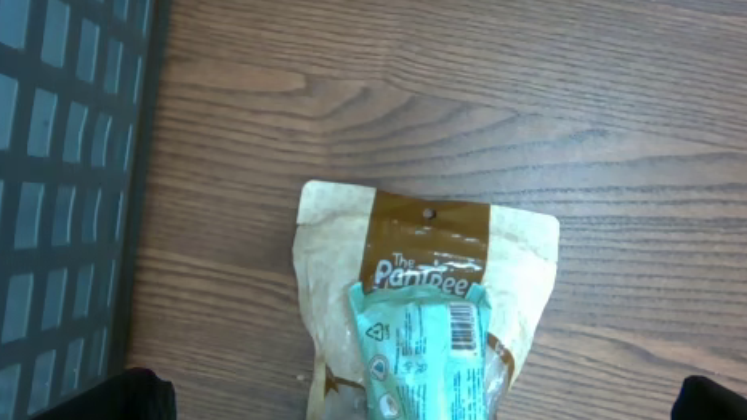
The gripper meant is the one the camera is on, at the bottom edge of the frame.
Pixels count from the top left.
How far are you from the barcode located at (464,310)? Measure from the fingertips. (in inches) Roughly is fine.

7 inches

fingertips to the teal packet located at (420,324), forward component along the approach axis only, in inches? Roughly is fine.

6 inches

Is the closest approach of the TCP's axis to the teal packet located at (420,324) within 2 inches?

No

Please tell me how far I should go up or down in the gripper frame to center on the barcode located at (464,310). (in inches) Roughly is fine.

4 inches down

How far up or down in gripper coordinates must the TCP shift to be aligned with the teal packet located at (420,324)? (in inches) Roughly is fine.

4 inches down

